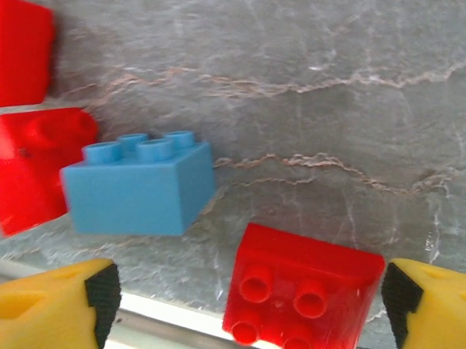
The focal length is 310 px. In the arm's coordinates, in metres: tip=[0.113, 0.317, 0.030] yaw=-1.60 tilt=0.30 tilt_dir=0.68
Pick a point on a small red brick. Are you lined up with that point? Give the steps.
Small red brick: pixel (298, 293)
Going straight down, the gripper lands at: (251, 272)
Error right in the picture ~ 0.014 m
Error up in the picture ~ -0.004 m
Picture right, in the arm's axes = (cos(yaw), sin(yaw)) = (cos(-1.60), sin(-1.60)) = (-0.029, -1.000)
Picture up, in the arm's axes = (-sin(yaw), cos(yaw)) = (1.000, -0.029)
Move = error right * picture right + error up * picture up = 0.014 * (-0.029, -1.000) + (-0.004) * (1.000, -0.029) = (-0.004, -0.014) m
Goal = tip + move = (0.113, 0.317) + (-0.004, -0.014) = (0.109, 0.303) m
Length of the move = sqrt((-0.004)**2 + (-0.014)**2) = 0.015 m
Lined up (within 0.02 m)? 0.015 < 0.02, so yes
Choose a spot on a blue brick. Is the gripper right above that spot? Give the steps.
Blue brick: pixel (140, 186)
Going straight down, the gripper lands at: (251, 272)
Error right in the picture ~ -0.026 m
Error up in the picture ~ 0.030 m
Picture right, in the arm's axes = (cos(yaw), sin(yaw)) = (cos(-1.60), sin(-1.60)) = (-0.029, -1.000)
Picture up, in the arm's axes = (-sin(yaw), cos(yaw)) = (1.000, -0.029)
Move = error right * picture right + error up * picture up = -0.026 * (-0.029, -1.000) + 0.030 * (1.000, -0.029) = (0.031, 0.025) m
Goal = tip + move = (0.113, 0.317) + (0.031, 0.025) = (0.144, 0.342) m
Length of the move = sqrt(0.031**2 + 0.025**2) = 0.040 m
Lined up (within 0.02 m)? 0.040 >= 0.02, so no
